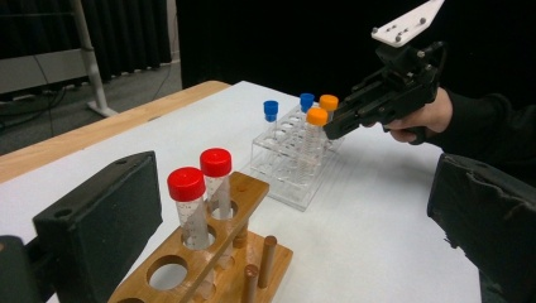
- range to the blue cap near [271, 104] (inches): 12
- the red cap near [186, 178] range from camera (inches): 6
